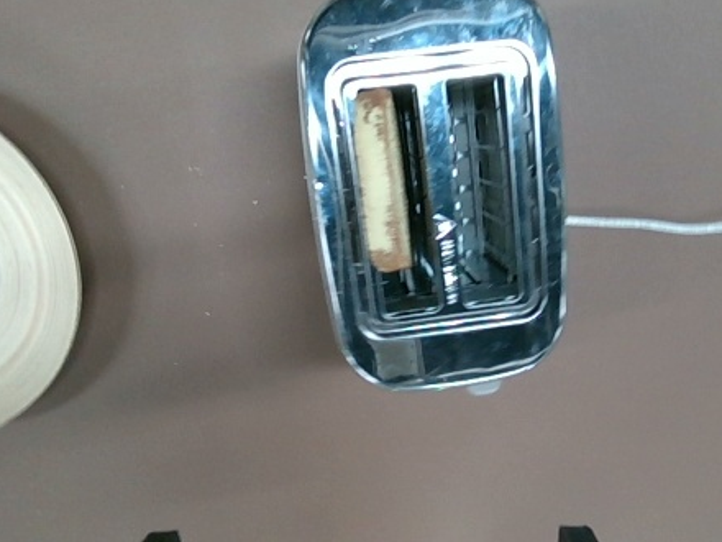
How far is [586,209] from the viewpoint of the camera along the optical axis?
0.56m

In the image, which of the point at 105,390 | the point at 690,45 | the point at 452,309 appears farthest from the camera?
the point at 105,390

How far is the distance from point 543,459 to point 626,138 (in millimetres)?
317

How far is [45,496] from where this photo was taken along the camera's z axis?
2.036 feet

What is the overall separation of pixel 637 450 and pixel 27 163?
2.001 feet

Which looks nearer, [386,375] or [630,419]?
[386,375]

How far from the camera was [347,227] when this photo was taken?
0.38 metres

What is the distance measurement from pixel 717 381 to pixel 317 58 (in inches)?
19.79

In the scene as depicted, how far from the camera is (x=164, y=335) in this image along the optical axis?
1.934 feet

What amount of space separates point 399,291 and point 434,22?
16.2 cm

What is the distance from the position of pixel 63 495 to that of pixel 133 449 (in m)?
0.09

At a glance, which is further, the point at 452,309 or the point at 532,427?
the point at 532,427

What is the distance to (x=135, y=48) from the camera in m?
0.54

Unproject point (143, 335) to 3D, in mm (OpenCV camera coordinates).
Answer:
(-196, 60, 590)

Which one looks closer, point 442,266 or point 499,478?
point 442,266

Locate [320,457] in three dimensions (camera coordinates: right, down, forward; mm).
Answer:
(-38, 181, 613)

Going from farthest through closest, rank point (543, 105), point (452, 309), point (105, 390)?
point (105, 390), point (452, 309), point (543, 105)

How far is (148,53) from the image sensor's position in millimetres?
540

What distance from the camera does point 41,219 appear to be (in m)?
0.54

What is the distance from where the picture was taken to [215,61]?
54.1 cm

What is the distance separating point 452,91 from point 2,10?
1.251 feet

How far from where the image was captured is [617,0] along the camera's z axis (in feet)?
1.74

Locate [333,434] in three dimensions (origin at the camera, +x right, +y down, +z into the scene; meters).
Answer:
(-0.025, 0.158, 0.609)
